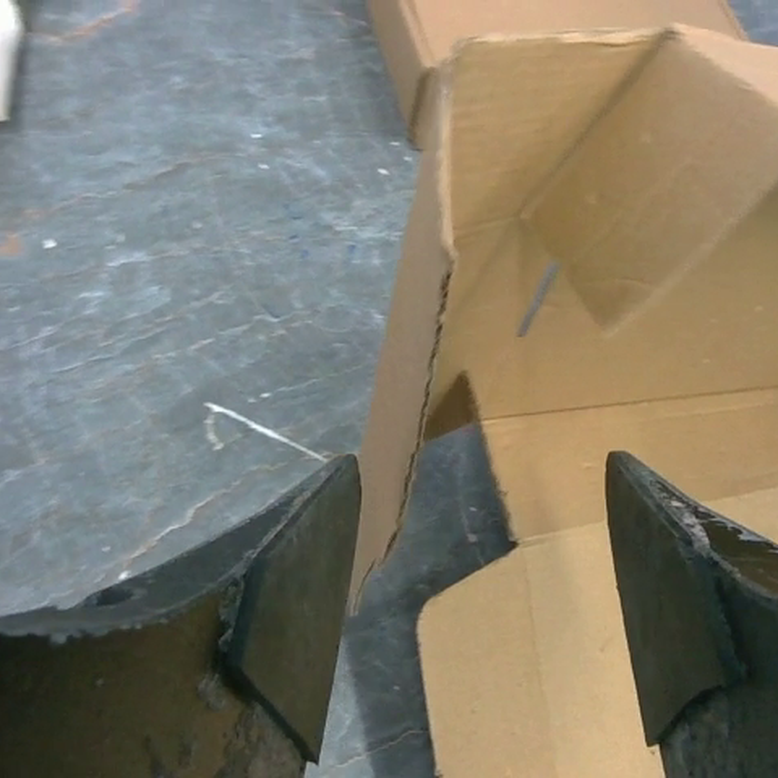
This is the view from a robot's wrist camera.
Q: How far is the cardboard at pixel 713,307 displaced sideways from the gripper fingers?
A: 0.101 m right.
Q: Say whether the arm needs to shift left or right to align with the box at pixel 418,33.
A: Left.
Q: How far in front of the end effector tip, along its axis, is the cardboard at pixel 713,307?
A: 0.117 m or so.
